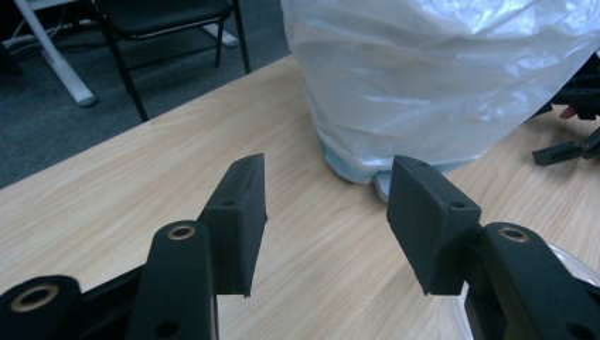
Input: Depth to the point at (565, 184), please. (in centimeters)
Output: approx. 35.9 cm
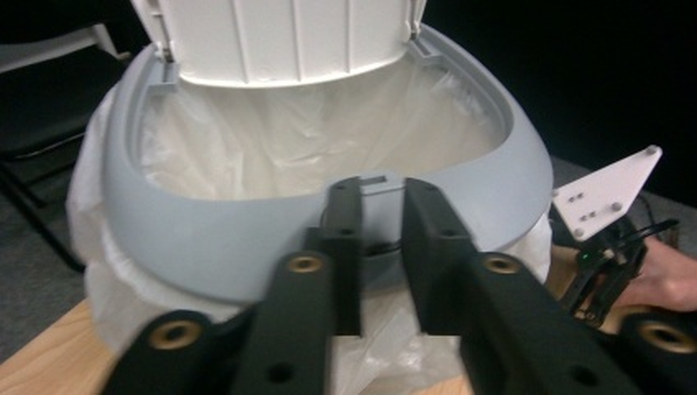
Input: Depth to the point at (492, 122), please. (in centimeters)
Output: approx. 17.8 cm
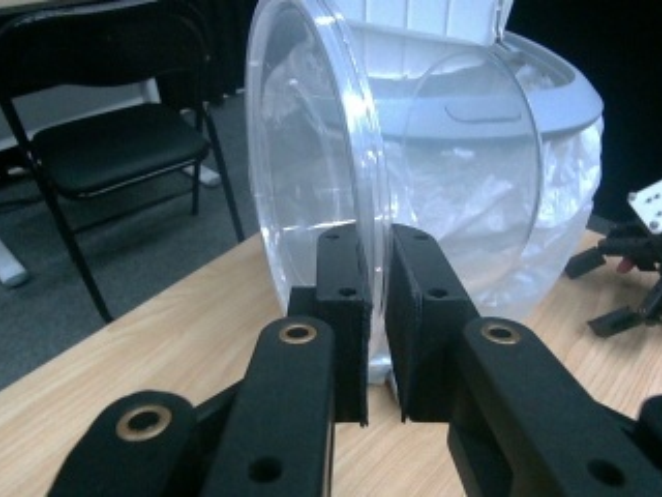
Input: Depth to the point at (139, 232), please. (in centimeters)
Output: approx. 155.2 cm
